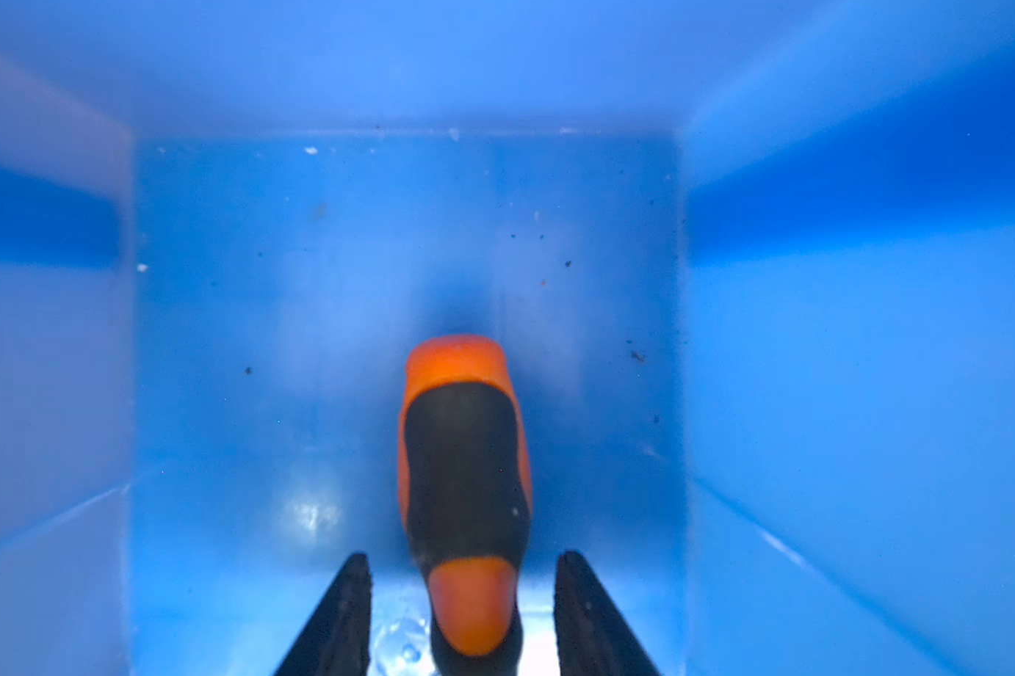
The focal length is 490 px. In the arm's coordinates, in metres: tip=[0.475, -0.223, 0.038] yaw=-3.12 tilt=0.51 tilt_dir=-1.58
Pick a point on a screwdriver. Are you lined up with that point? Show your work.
Screwdriver: pixel (466, 463)
Where the gripper would land: (469, 586)
Offset right in the picture ≈ 0.000 m
Offset up in the picture ≈ 0.024 m
Picture right, in the arm's axes = (cos(yaw), sin(yaw)) = (cos(-3.12), sin(-3.12)) = (-1.000, -0.022)
Picture up, in the arm's axes = (-sin(yaw), cos(yaw)) = (0.022, -1.000)
Move = offset right · picture right + offset up · picture up = 0.000 · (-1.000, -0.022) + 0.024 · (0.022, -1.000) = (0.001, -0.024) m
Target = tip + move = (0.475, -0.223) + (0.001, -0.024) = (0.476, -0.247) m
Distance to move = √(0.001² + (-0.024)²) = 0.024 m
Lined up (within 0.02 m)? 0.024 ≥ 0.02, so no
